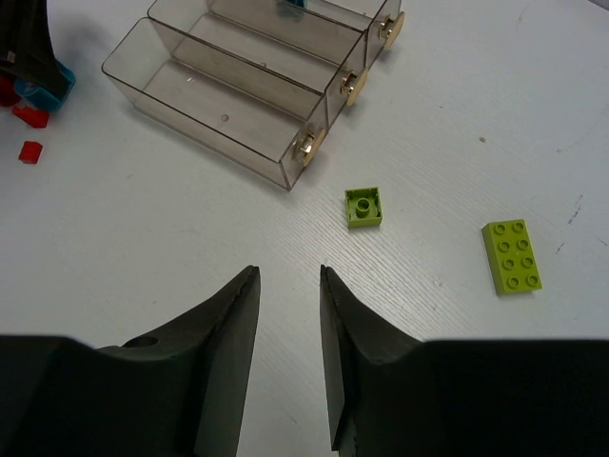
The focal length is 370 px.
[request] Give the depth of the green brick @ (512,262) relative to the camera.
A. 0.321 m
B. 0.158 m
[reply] A.
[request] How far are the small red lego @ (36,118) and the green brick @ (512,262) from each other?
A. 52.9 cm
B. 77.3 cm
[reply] A.
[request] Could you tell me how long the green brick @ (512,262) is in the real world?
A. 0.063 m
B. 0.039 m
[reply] A.
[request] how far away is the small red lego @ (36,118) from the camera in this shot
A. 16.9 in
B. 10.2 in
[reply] A.
